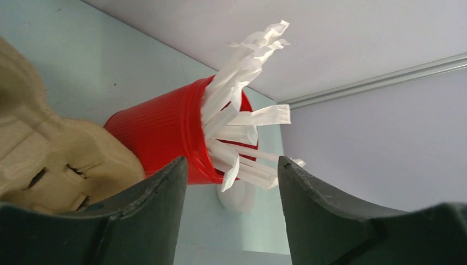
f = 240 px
**Along the approach direction, how far is the red cup @ 160,130 past the fingertips?
(a) 4 centimetres
(b) 6 centimetres**
b

**Are you pointing at the red cup @ 160,130 closely enough that the miss is under 5 centimetres?
(a) No
(b) Yes**
a

